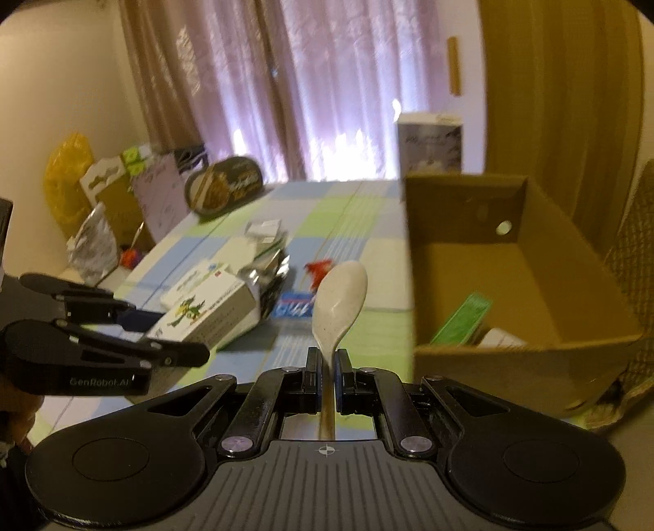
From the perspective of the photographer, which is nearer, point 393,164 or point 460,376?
point 460,376

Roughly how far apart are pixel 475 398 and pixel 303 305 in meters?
0.327

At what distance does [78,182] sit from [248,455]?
1.733m

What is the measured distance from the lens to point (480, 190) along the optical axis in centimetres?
42.4

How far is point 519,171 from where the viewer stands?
622mm

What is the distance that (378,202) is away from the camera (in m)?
0.652

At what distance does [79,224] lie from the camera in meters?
1.221

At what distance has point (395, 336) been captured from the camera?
14.61 inches

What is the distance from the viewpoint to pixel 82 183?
3.685ft

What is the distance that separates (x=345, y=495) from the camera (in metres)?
0.043

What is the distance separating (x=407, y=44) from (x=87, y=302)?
1.532 meters

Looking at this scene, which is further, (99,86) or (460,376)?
(99,86)

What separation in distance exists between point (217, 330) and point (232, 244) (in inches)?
16.62

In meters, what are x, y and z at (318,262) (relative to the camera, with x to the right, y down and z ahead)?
(-0.011, -0.031, 0.485)

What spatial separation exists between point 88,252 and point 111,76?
136.0 centimetres

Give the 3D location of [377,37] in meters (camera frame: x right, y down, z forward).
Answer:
(0.244, -1.157, 1.089)

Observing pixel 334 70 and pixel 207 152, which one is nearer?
pixel 334 70

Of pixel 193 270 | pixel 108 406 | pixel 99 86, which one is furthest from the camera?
pixel 99 86

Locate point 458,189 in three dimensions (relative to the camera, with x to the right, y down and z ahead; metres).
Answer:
(0.208, -0.146, 0.431)

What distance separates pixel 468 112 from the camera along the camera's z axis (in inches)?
29.46

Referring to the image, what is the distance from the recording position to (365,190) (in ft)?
2.318

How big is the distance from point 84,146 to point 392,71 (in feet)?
5.438

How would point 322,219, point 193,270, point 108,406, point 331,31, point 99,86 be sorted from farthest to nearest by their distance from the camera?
point 99,86
point 331,31
point 322,219
point 193,270
point 108,406
